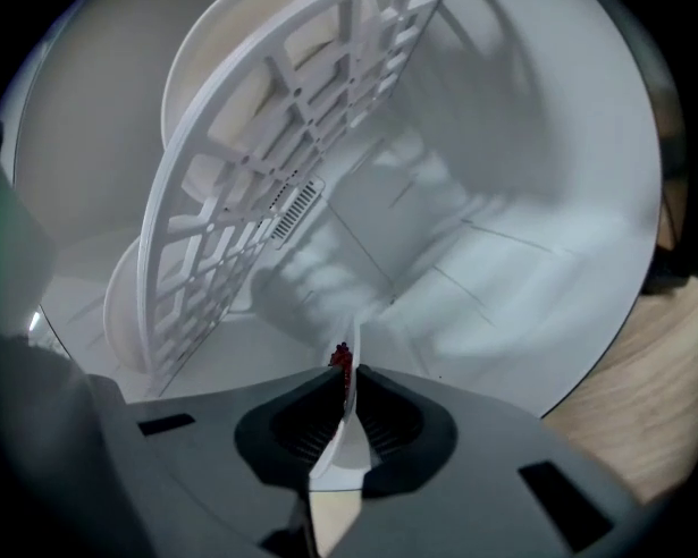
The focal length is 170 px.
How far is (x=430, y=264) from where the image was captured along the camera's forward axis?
194 millimetres

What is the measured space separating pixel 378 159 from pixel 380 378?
0.213 meters

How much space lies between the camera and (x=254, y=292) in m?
0.236

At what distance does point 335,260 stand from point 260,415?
188 millimetres

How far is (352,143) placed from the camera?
0.167m

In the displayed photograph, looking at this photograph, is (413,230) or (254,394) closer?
(254,394)

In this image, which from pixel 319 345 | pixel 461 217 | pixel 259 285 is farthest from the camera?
pixel 319 345

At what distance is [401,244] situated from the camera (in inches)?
8.31

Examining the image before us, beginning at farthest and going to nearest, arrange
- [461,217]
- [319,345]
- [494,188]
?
[319,345], [461,217], [494,188]

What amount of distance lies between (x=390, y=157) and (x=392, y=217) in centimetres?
7.2

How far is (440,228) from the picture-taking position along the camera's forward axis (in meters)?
0.197

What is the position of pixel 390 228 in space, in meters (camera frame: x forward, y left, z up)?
(0.205, -0.052, 0.063)

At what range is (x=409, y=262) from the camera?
0.218 metres

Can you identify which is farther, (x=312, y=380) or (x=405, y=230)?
(x=405, y=230)

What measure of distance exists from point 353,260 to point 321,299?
7.3cm

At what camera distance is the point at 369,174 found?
7.16 inches

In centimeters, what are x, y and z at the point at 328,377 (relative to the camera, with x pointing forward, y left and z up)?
(8.6, 1.1, -5.4)

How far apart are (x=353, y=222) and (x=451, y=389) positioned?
7.42 inches

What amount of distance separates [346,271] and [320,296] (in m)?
0.052

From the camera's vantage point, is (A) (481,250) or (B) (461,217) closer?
(A) (481,250)

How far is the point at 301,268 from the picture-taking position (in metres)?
0.224

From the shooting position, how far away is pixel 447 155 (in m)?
0.156

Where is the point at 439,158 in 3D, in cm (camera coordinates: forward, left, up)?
(16.6, -10.7, 14.4)
